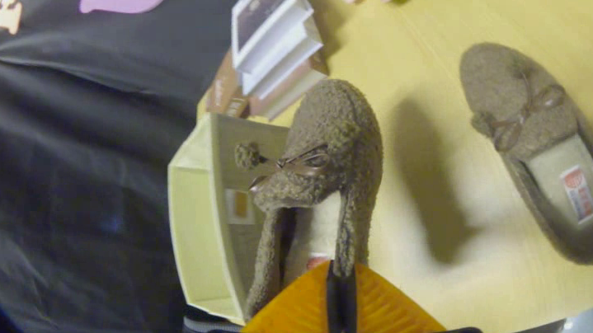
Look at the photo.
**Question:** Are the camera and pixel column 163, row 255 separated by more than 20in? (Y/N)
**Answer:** Y

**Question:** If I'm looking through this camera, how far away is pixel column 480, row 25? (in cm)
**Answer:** 22.2cm

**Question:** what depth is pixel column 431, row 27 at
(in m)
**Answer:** 0.276m

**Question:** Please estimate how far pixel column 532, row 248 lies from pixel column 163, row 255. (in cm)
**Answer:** 93.5cm

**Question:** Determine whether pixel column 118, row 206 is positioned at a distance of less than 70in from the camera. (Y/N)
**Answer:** Y

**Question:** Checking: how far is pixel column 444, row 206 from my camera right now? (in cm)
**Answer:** 23.9cm

